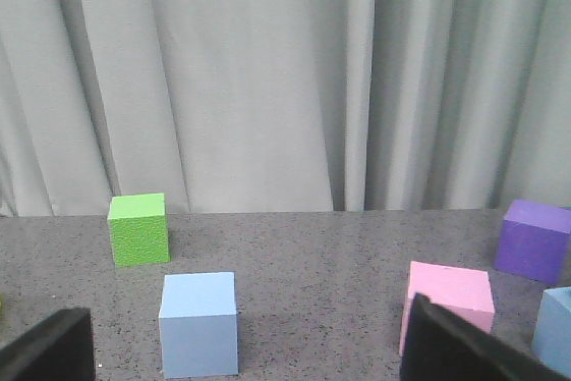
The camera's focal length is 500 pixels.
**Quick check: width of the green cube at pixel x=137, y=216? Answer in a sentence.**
The green cube at pixel x=137, y=216 measures 5.9 centimeters across.

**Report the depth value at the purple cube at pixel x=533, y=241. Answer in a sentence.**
The purple cube at pixel x=533, y=241 sits 50.3 centimeters from the camera.

